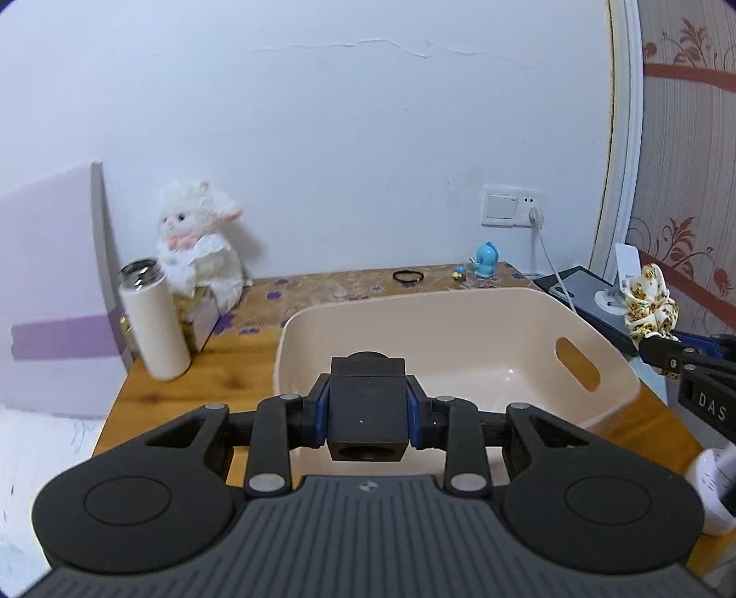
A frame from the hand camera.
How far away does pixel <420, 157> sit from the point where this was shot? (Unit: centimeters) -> Around 62 cm.
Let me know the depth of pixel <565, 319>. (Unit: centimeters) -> Around 34 cm.
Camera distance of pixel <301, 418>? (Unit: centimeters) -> Around 10 cm.
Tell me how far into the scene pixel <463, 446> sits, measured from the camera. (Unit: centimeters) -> Around 7 cm.
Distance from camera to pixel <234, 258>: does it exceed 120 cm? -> No.
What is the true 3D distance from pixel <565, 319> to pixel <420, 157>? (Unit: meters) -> Around 0.43 m.
